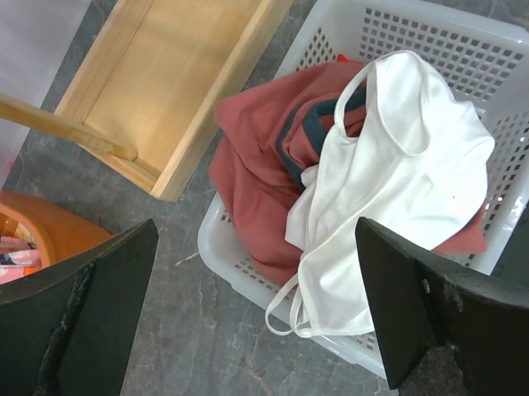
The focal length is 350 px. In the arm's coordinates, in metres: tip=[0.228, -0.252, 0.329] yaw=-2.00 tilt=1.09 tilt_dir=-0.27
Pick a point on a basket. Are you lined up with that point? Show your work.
Basket: at (487, 57)
Where the gripper would land, going straight down: (313, 237)
Gap right in the image: about 0.176 m
Gap up in the image: about 0.183 m
Image right, in the arm's axes = (cos(yaw), sin(yaw)) = (cos(-2.00), sin(-2.00)) = (-0.416, -0.909)
Image up, in the arm's axes = (-sin(yaw), cos(yaw)) = (0.909, -0.416)
Move = gap right * image right + gap up * image up = 0.176 * (-0.416, -0.909) + 0.183 * (0.909, -0.416) = (0.093, -0.236) m
Goal = tip + move = (0.228, -0.252) + (0.093, -0.236) = (0.321, -0.488) m
Distance to move = sqrt(0.093^2 + (-0.236)^2) = 0.254 m
Lined up (within 0.02 m)? 0.254 >= 0.02, so no
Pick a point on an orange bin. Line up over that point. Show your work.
Orange bin: at (62, 235)
Where the gripper would land, going straight down: (313, 237)
Gap right in the image: about -0.299 m
Gap up in the image: about 0.008 m
Image right, in the arm's axes = (cos(yaw), sin(yaw)) = (cos(-2.00), sin(-2.00)) = (-0.416, -0.909)
Image up, in the arm's axes = (-sin(yaw), cos(yaw)) = (0.909, -0.416)
Move = gap right * image right + gap up * image up = -0.299 * (-0.416, -0.909) + 0.008 * (0.909, -0.416) = (0.132, 0.268) m
Goal = tip + move = (0.228, -0.252) + (0.132, 0.268) = (0.360, 0.016) m
Distance to move = sqrt(0.132^2 + 0.268^2) = 0.299 m
Lined up before the move (within 0.02 m)? 0.299 >= 0.02, so no
